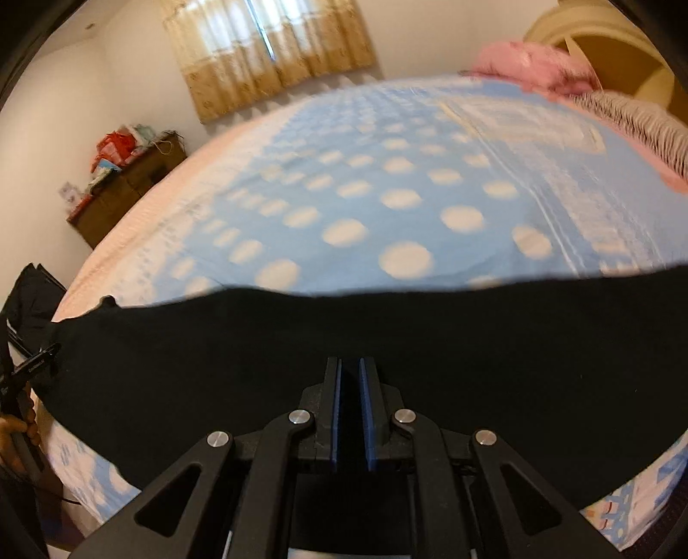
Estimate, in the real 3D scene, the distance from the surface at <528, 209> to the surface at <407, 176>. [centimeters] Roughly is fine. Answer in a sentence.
Measured in 3D, the distance from the surface at <528, 209> to the surface at <407, 176> is 12 centimeters.

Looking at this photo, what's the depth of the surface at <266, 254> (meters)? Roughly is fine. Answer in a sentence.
Looking through the camera, the surface at <266, 254> is about 0.20 meters away.

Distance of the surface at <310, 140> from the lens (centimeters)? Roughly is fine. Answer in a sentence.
The surface at <310, 140> sits 40 centimeters from the camera.

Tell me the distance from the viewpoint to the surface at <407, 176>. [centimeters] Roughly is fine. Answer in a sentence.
Relative to the camera, the surface at <407, 176> sits at a depth of 23 centimeters.

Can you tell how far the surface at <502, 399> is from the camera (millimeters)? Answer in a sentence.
From the lens, the surface at <502, 399> is about 93 millimeters away.

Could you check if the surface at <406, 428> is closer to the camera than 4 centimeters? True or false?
False

